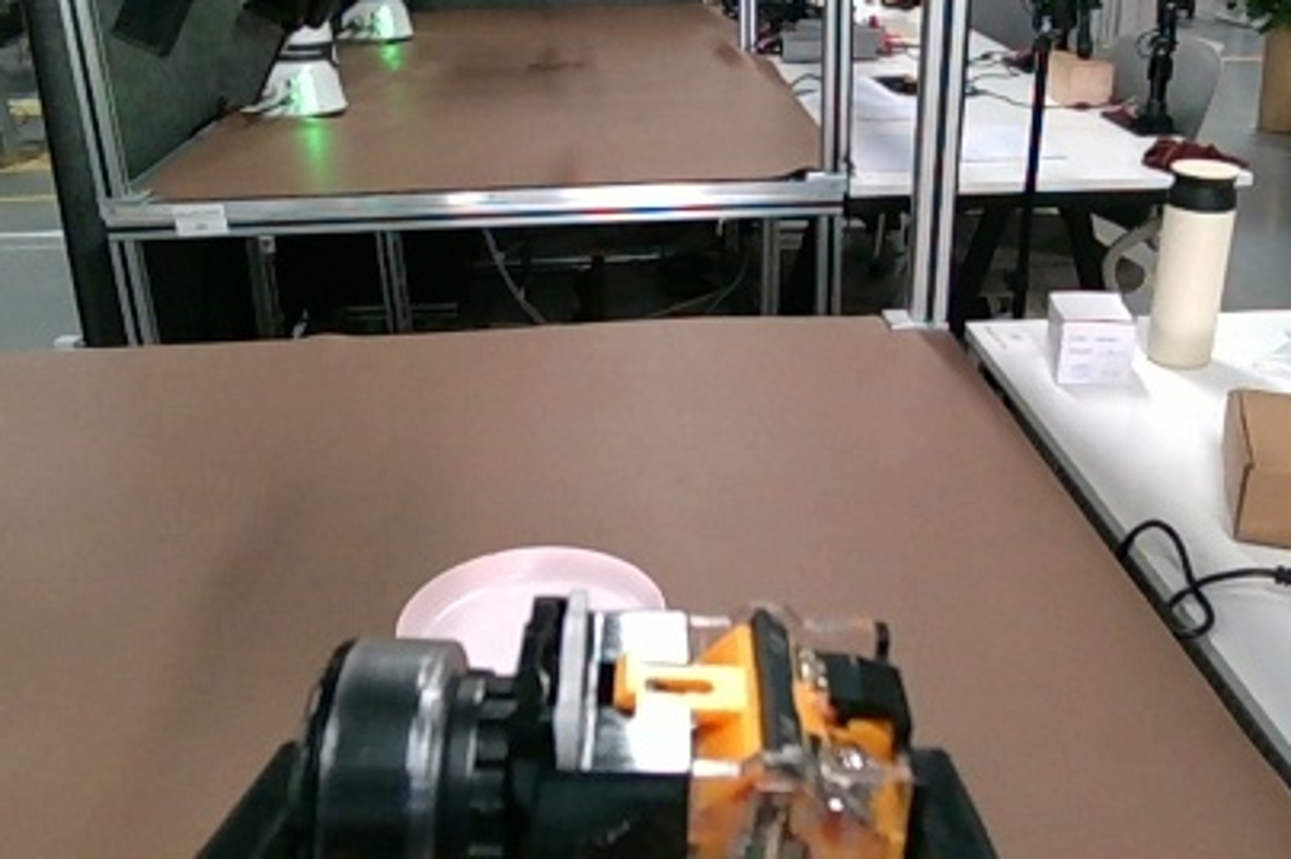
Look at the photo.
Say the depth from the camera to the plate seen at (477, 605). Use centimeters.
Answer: 88.7 centimeters from the camera.
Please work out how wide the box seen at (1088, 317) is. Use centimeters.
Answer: That'd be about 8.6 centimeters.
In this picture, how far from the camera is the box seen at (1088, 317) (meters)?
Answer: 1.283 meters from the camera.
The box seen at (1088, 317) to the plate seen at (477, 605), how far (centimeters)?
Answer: About 72.0 centimeters, straight-line.
